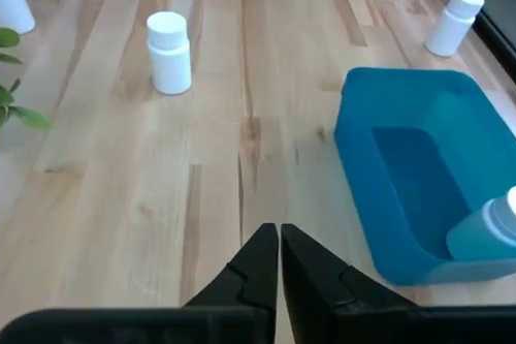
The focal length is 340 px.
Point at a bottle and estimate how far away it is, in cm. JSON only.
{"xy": [167, 24], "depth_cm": 30.4}
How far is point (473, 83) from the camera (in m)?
0.303
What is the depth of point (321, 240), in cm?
27.2
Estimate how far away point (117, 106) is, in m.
0.334
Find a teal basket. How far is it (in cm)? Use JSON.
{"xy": [436, 158], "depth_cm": 33.7}
